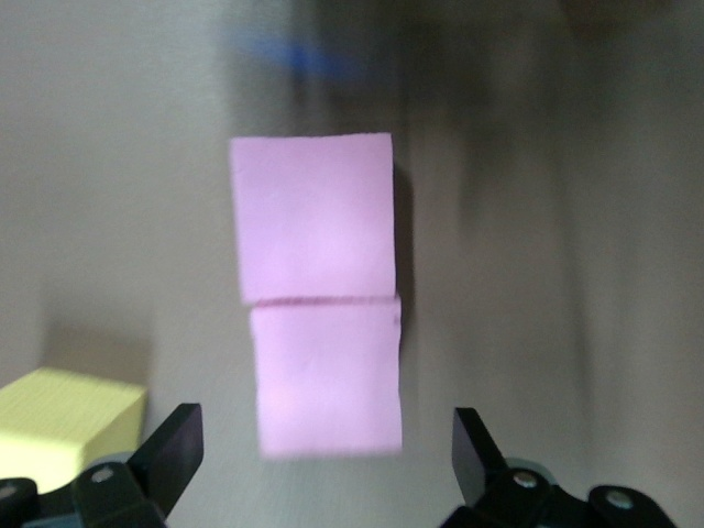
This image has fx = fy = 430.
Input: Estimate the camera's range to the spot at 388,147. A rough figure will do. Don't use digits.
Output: sixteen centimetres
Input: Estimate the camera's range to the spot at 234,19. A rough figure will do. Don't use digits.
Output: twenty centimetres
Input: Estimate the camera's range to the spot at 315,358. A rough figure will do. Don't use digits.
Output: seventeen centimetres
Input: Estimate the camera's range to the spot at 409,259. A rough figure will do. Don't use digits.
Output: twenty-two centimetres
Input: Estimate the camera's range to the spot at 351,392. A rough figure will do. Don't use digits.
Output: seventeen centimetres
